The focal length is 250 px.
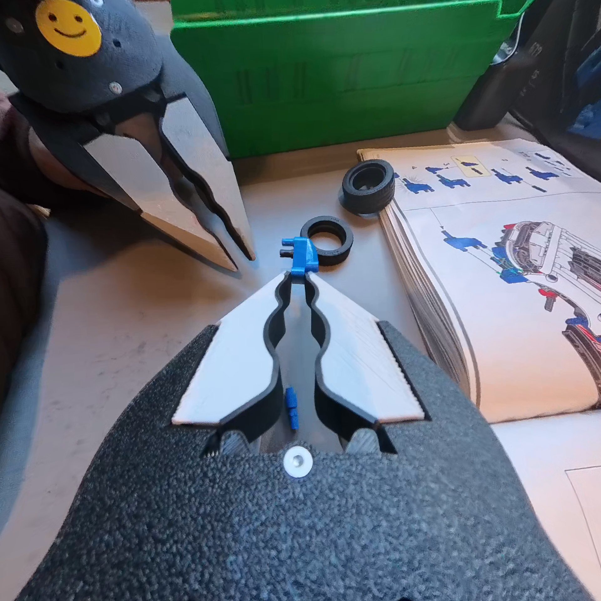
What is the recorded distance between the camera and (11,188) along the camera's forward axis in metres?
0.207

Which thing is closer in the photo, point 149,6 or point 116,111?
point 116,111

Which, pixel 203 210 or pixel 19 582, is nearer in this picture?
pixel 19 582

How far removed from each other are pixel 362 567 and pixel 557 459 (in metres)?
0.152

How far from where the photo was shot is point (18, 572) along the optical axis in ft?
0.408

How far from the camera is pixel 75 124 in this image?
0.433 ft

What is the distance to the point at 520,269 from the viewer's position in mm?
167

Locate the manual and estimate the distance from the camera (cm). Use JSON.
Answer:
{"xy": [487, 292], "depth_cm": 15.8}

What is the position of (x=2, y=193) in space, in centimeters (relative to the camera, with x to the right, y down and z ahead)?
(-23.6, -8.5, 19.9)

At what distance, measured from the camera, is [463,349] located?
0.461 ft

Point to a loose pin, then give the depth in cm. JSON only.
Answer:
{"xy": [291, 408], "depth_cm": 15.4}

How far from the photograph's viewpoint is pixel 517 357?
140 millimetres

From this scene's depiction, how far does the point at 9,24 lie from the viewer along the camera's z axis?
0.386ft

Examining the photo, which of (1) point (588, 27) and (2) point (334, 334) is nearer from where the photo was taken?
(2) point (334, 334)

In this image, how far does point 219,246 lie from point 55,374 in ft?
0.452

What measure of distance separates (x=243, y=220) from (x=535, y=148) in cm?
31.7

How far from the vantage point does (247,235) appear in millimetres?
173

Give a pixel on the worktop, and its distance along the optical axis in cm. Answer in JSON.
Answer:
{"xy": [130, 325], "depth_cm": 18.2}

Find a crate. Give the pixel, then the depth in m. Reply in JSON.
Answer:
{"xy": [341, 81], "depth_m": 0.216}

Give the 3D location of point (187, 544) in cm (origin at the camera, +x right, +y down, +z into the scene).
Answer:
(-1.8, 4.0, 4.1)

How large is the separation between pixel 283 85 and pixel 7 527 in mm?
336
